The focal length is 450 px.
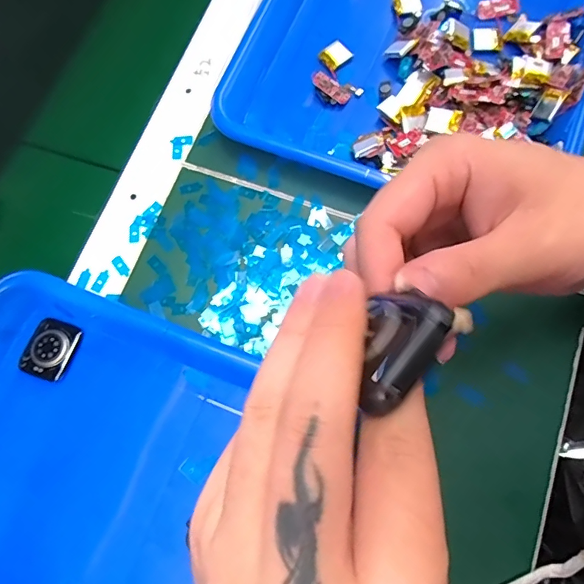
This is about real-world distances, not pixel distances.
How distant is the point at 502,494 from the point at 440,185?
208 millimetres

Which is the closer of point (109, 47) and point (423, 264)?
point (423, 264)

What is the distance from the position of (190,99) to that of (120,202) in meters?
0.100

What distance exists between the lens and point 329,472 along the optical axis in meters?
0.103

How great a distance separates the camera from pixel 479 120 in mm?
319

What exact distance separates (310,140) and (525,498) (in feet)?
0.912

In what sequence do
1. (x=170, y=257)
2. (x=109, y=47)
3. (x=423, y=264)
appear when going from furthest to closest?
(x=109, y=47)
(x=170, y=257)
(x=423, y=264)

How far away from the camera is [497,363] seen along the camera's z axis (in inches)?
11.48

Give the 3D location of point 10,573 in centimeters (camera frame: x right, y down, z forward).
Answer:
(-19.0, 19.0, 30.2)

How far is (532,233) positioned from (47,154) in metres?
0.350

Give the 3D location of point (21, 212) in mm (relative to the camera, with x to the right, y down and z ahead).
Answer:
(-209, -62, 346)

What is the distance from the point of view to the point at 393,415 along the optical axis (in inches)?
4.64

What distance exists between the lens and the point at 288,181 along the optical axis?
1.089ft

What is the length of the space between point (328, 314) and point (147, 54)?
40.1 centimetres

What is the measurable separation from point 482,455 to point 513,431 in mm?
25

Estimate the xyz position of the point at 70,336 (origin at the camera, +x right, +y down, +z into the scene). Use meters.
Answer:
(-0.149, 0.030, 0.301)

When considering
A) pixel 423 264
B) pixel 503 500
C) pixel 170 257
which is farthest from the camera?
pixel 170 257

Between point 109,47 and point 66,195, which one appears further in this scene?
point 109,47

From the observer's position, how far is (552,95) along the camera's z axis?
31.6 centimetres

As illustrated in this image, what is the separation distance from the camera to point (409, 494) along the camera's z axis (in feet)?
0.351

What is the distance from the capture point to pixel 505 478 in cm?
27.6

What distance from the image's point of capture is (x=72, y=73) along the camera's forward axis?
15.22 inches

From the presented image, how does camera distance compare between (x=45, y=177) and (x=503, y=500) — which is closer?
(x=503, y=500)
